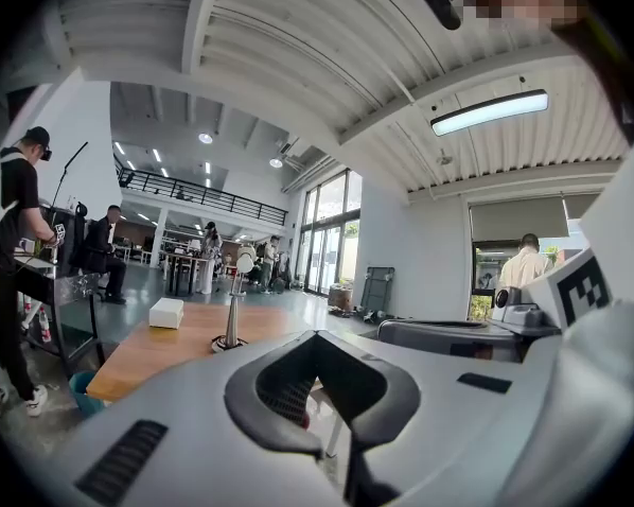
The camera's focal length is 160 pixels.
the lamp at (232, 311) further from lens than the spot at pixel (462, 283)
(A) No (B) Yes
A
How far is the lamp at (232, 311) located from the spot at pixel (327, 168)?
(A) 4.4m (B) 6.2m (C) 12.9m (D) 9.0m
B
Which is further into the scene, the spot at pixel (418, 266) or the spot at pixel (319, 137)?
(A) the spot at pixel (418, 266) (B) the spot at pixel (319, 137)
A
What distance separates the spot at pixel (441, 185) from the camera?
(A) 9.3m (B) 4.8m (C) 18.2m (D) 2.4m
D
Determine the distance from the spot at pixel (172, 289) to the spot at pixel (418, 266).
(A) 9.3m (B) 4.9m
B
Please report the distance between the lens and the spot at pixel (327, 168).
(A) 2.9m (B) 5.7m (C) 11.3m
B
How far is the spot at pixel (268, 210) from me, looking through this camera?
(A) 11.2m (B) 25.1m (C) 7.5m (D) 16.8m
C
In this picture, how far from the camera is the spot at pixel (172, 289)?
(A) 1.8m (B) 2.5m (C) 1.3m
B
